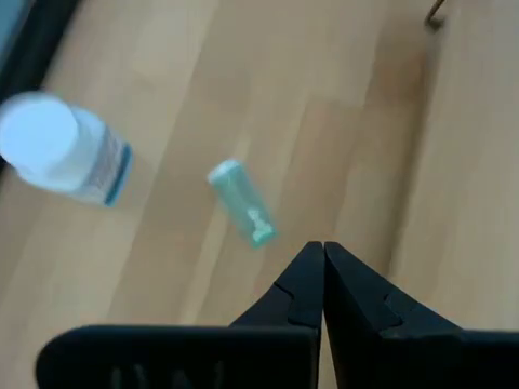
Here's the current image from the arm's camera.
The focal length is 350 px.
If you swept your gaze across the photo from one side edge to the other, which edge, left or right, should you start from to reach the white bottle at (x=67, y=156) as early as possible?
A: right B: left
B: left
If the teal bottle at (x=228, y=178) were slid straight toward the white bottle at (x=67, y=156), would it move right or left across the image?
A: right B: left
B: left
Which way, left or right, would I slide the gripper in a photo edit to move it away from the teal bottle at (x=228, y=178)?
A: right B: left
A: right
